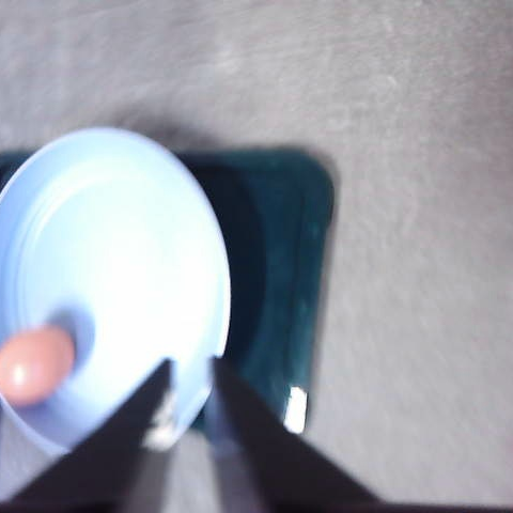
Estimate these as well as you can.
Assuming grippers parked at each side edge of the image and the closer one picks things up, will the right gripper pick up the egg at pixel (34, 360)?
No.
If the plate at pixel (100, 246) swapped spots with whatever lies at the centre of the frame, would the plate at pixel (100, 246) head right or left?
Right.
Were the photo reflected across its vertical midline, where would the plate at pixel (100, 246) end up, left or right?
Right.
